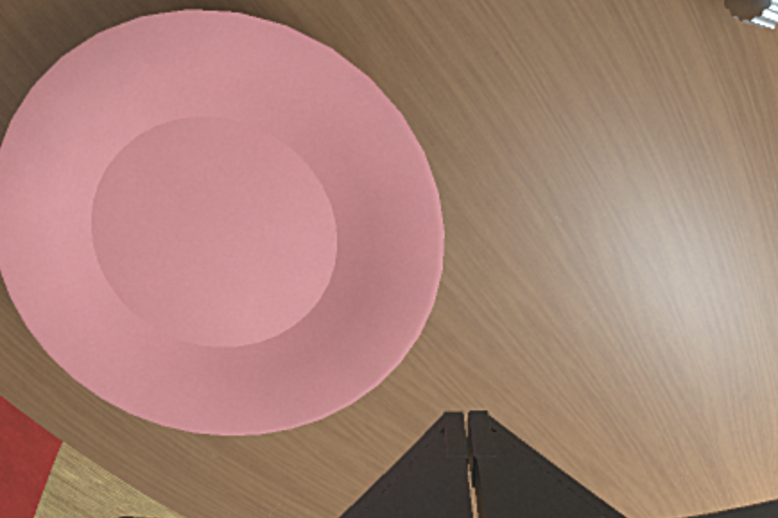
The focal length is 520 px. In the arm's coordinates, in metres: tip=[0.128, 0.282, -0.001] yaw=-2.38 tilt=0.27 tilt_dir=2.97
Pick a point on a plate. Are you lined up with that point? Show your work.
Plate: pixel (217, 223)
Going straight down, the gripper lands at: (411, 252)
Offset right in the image ≈ -0.078 m
Offset up in the image ≈ 0.014 m
Image right, in the arm's axes = (cos(yaw), sin(yaw)) = (cos(-2.38), sin(-2.38)) = (-0.724, -0.690)
Image up, in the arm's axes = (-sin(yaw), cos(yaw)) = (0.690, -0.724)
Move = offset right × image right + offset up × image up = -0.078 × (-0.724, -0.690) + 0.014 × (0.690, -0.724) = (0.066, 0.044) m
Goal = tip + move = (0.128, 0.282) + (0.066, 0.044) = (0.194, 0.326) m
Length of the move = √(0.066² + 0.044²) = 0.079 m
Lined up (within 0.02 m)? 0.079 ≥ 0.02, so no
